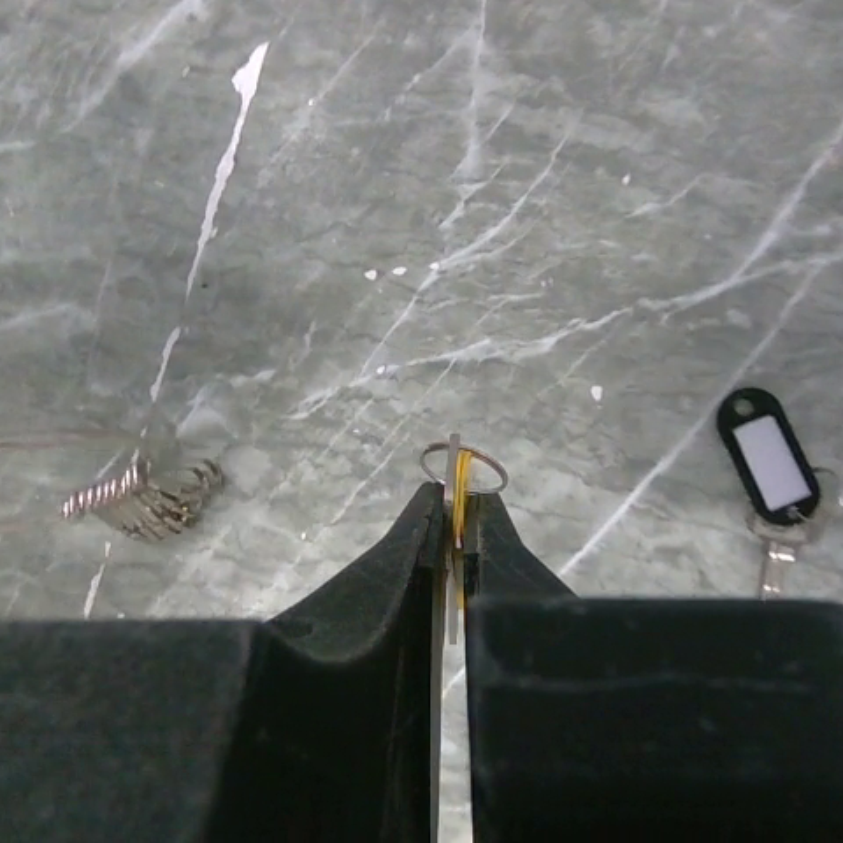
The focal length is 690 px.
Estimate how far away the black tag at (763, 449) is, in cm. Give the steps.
True size ≈ 4.8 cm
Endpoints: (736, 392), (799, 522)
Apparent size = √((799 - 736)² + (522 - 392)²) = 144 px
Distance from the camera = focal length · true size / apparent size = 690 · 4.8 / 144 = 23.0 cm
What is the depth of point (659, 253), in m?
0.24
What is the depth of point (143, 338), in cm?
26.9
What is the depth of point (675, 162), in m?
0.24
